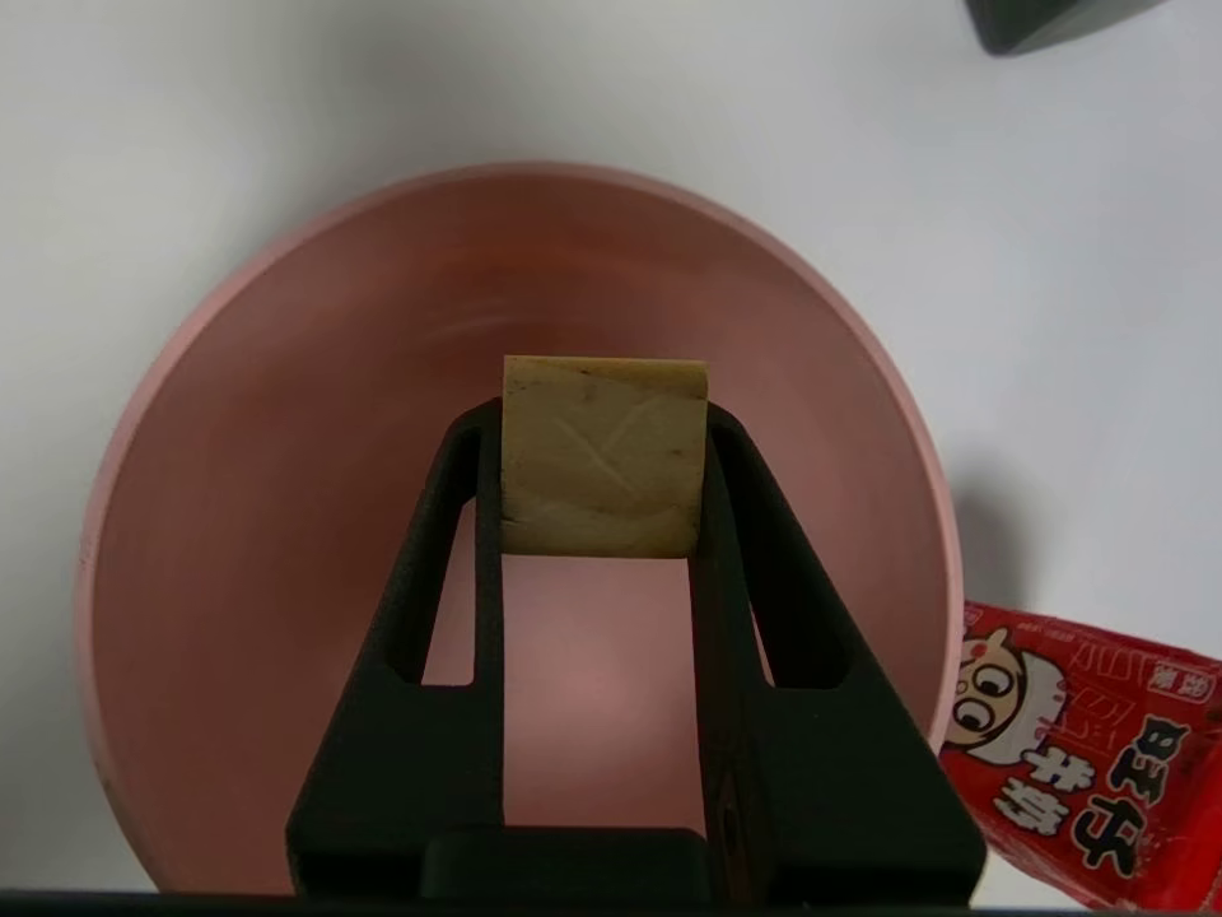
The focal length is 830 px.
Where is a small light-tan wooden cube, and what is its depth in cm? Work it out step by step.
Pixel: (602, 460)
Edges: (502, 455), (704, 460)
Apparent span = sqrt((704 - 502)^2 + (460 - 455)^2) = 202 px
Real span ≈ 2.7 cm
Distance from the camera = focal length * real span / apparent span = 830 * 2.7 / 202 = 11.1 cm
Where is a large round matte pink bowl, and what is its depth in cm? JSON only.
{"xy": [266, 510], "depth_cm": 18.0}
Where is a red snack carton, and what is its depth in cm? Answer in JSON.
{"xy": [1116, 766], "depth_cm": 14.9}
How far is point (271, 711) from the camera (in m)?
0.172
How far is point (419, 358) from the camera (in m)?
0.190
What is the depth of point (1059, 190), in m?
0.240
